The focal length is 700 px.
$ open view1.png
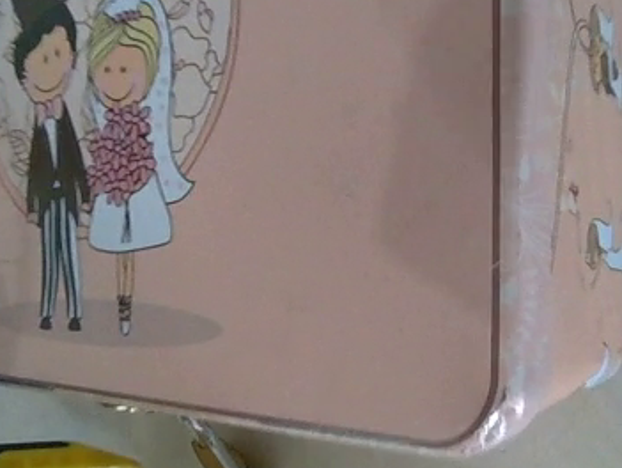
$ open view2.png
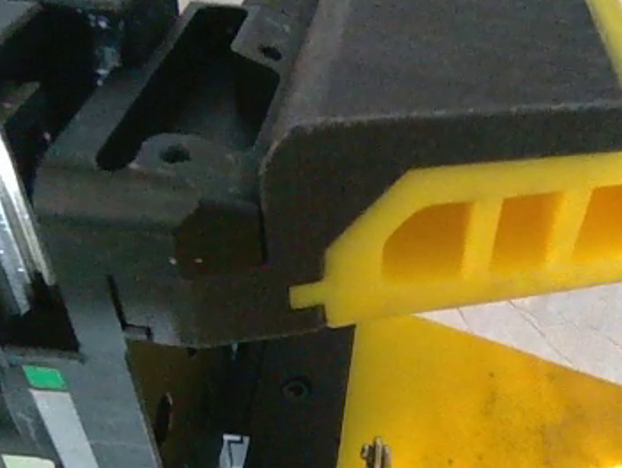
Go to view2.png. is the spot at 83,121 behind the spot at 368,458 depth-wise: No
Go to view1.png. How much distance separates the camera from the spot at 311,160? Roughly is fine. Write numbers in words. One hundred fifty millimetres
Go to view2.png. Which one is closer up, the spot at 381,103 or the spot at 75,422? The spot at 381,103
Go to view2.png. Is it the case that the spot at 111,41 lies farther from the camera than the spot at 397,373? No
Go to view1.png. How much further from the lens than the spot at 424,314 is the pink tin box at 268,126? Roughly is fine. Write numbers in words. Twenty-six millimetres
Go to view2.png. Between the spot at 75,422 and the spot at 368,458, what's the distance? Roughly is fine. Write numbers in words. Thirty-seven millimetres
